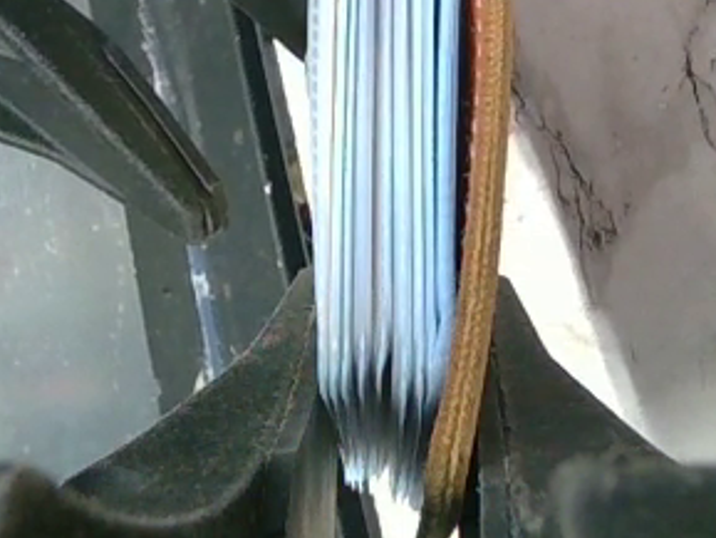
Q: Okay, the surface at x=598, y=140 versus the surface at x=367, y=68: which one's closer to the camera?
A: surface at x=367, y=68
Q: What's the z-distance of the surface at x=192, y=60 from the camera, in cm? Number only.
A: 36.2
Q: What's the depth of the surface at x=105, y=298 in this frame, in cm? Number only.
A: 46.6
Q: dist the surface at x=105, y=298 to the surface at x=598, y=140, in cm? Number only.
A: 32.2
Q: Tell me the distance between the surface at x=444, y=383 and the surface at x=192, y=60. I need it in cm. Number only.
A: 29.4
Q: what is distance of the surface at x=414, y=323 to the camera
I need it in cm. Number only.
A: 9.3
